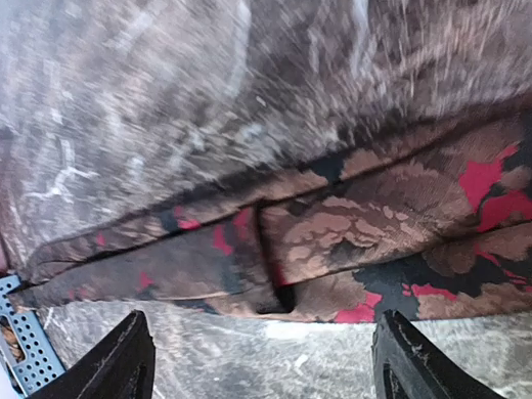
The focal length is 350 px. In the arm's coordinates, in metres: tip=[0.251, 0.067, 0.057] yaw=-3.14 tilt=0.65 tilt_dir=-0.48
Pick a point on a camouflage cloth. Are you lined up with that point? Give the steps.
Camouflage cloth: pixel (467, 215)
Going straight down, the gripper lands at: (321, 277)
Error right in the picture ~ 0.049 m
Error up in the picture ~ 0.033 m
Picture right, in the arm's axes = (cos(yaw), sin(yaw)) = (cos(-3.14), sin(-3.14)) = (-1.000, -0.002)
Picture up, in the arm's axes = (-sin(yaw), cos(yaw)) = (0.002, -1.000)
Move = error right * picture right + error up * picture up = 0.049 * (-1.000, -0.002) + 0.033 * (0.002, -1.000) = (-0.049, -0.033) m
New position = tip + move = (0.251, 0.067) + (-0.049, -0.033) = (0.202, 0.034) m
Distance to move = sqrt((-0.049)**2 + (-0.033)**2) = 0.059 m
Lined up (within 0.02 m)? 0.059 >= 0.02, so no
